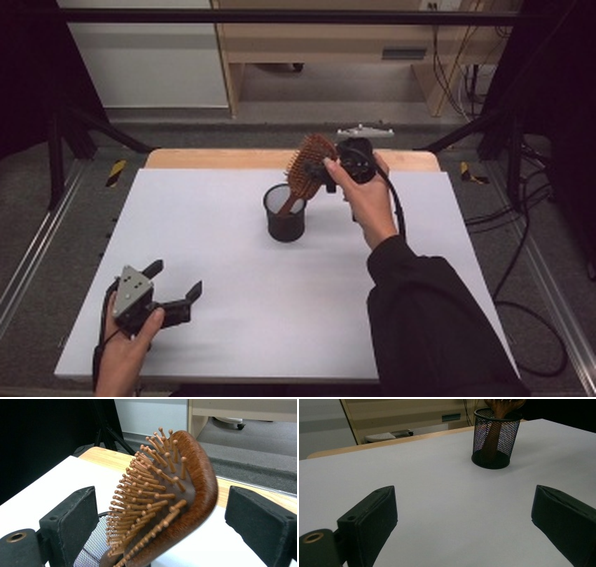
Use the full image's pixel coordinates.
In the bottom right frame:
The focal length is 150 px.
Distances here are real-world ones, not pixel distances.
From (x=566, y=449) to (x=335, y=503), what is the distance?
50.8 cm

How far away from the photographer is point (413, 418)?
1389 mm

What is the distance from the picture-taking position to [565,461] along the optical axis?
330mm

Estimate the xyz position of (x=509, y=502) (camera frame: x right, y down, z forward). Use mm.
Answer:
(95, 30, 230)

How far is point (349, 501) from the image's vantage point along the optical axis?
23.1 cm

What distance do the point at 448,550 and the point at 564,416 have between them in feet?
3.83

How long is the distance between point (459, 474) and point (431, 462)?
0.237ft

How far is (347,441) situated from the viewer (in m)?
1.21

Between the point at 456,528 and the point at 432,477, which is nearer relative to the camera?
the point at 456,528

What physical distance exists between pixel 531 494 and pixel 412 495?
19.2 centimetres

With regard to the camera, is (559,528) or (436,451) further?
(436,451)

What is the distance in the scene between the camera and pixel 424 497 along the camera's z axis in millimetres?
239

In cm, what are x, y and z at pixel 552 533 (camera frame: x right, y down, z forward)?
(5.5, 2.7, 7.9)

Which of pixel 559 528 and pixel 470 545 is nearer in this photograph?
pixel 559 528

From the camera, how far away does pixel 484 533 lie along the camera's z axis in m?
0.19

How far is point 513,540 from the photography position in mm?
178

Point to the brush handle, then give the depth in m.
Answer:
(491, 439), 0.273 m

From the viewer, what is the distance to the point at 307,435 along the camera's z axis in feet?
3.49
